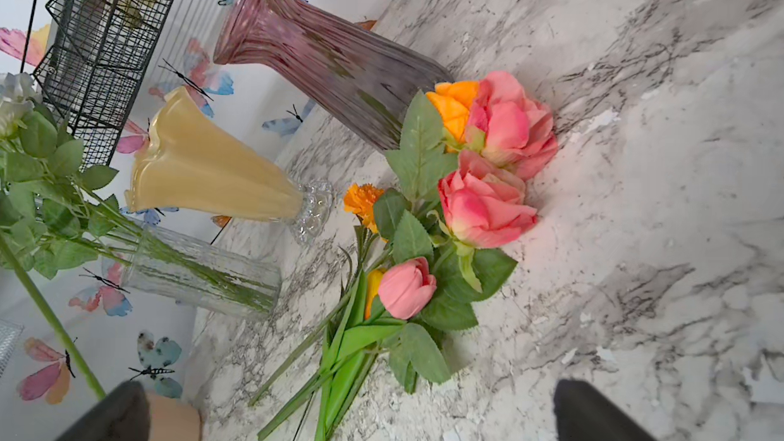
### If the purple vase at (356, 71) were slid straight toward the yellow vase at (196, 169), would it move right or left across the image?
Left.

### If the robot finishes with the yellow vase at (196, 169) and moves on to the purple vase at (356, 71), is its sideways motion in the image to the left or right?
Right.

